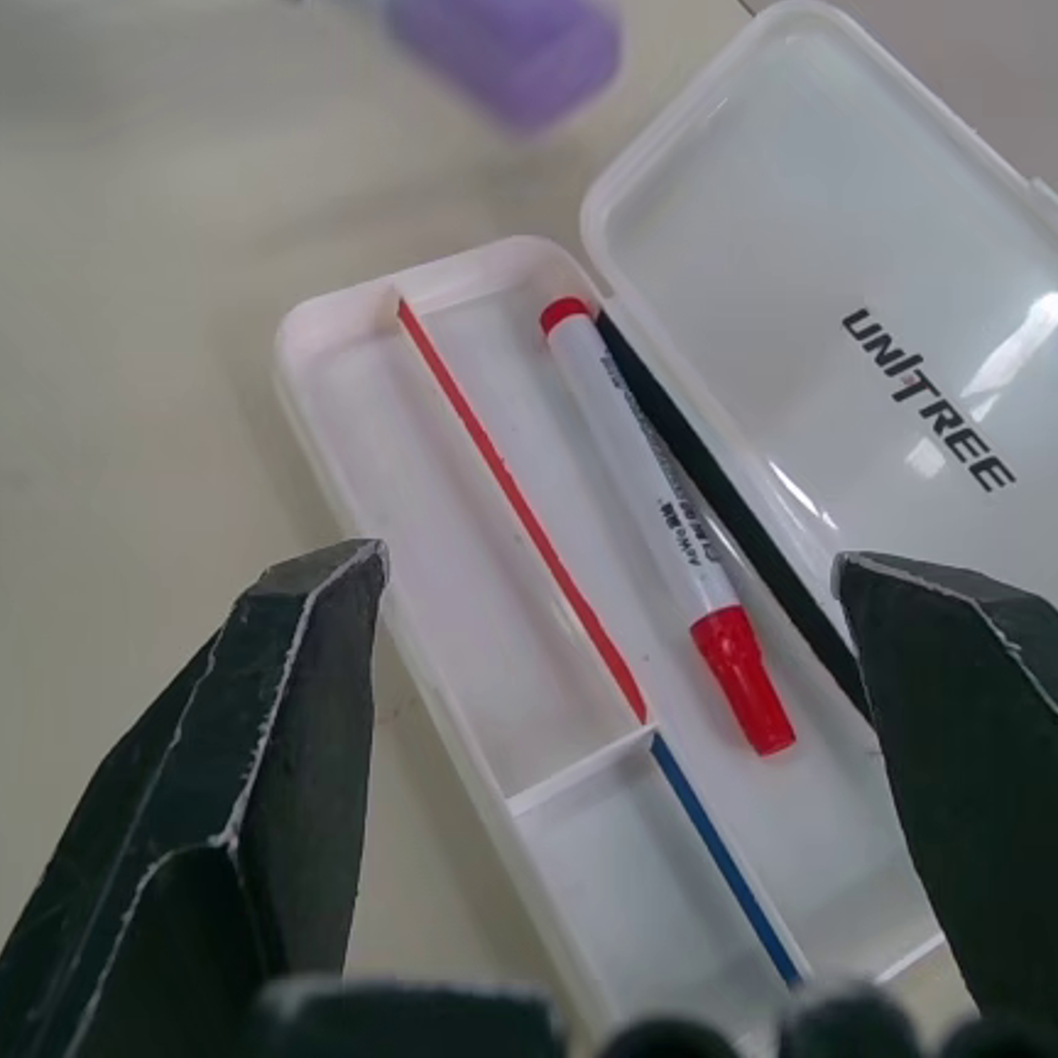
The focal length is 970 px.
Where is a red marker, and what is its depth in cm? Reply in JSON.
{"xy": [640, 468], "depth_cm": 23.5}
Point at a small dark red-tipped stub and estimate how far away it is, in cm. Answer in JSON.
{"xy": [564, 309], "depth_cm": 25.8}
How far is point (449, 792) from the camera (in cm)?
20.5
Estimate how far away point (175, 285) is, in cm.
26.7
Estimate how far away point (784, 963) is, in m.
0.186
